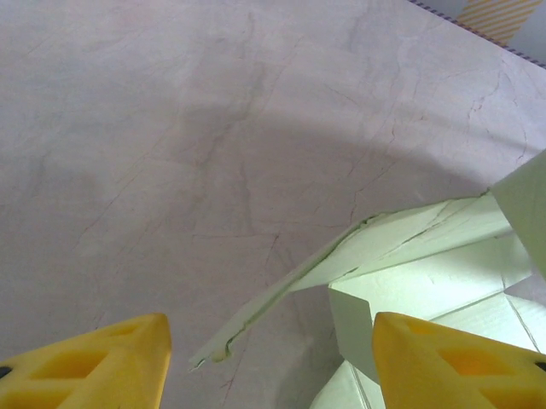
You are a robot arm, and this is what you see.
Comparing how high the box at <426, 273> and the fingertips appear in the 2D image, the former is higher.
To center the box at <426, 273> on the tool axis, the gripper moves 3.9 inches right and 2.3 inches down.
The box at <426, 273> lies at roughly 8.3 inches from the camera.
